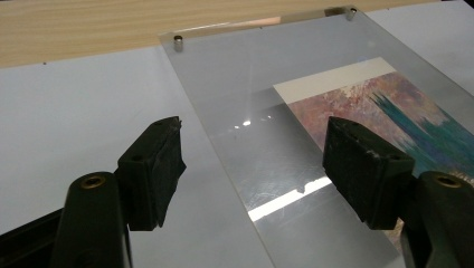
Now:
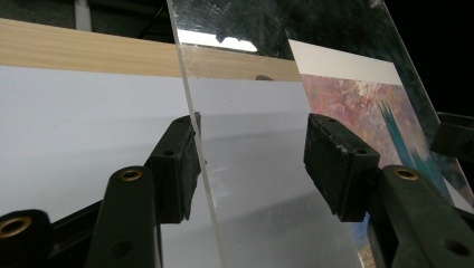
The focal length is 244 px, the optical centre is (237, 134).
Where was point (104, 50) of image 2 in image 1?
[154, 14]
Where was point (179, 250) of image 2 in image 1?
[277, 237]
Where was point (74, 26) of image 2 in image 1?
out of view
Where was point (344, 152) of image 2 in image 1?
on the gripper
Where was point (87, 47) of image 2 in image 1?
[137, 13]
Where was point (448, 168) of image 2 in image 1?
out of view
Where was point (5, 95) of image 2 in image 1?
[81, 92]
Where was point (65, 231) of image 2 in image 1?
on the gripper
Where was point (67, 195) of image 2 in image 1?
hidden
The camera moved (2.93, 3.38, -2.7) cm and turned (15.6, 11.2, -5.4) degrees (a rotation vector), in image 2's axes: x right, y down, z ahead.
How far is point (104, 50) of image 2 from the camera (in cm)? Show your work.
In image 1: (154, 14)
Lens distortion: small
Corrected for the turn = (154, 14) rotated by (-15.6, -11.2, 5.4) degrees = (116, 73)
Shift in y = 73 - 50 = 23 px
Pixels from centre = 73 - 134 = -61 px
Depth = (focal length * move down - pixels from centre * move ahead) / shift = (244 * 3.38 - (-61) * (-2.7)) / 23 = (824.72 - 164.7) / 23 = 660.02 / 23 = 28.7 cm
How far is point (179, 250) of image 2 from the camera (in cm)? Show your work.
In image 1: (277, 237)
Lens distortion: small
Corrected for the turn = (277, 237) rotated by (-15.6, -11.2, 5.4) degrees = (217, 328)
Shift in y = 328 - 250 = 78 px
Pixels from centre = 328 - 134 = 194 px
Depth = (focal length * move down - pixels from centre * move ahead) / shift = (244 * 3.38 - 194 * (-2.7)) / 78 = (824.72 - (-523.8)) / 78 = 1348.52 / 78 = 17.3 cm
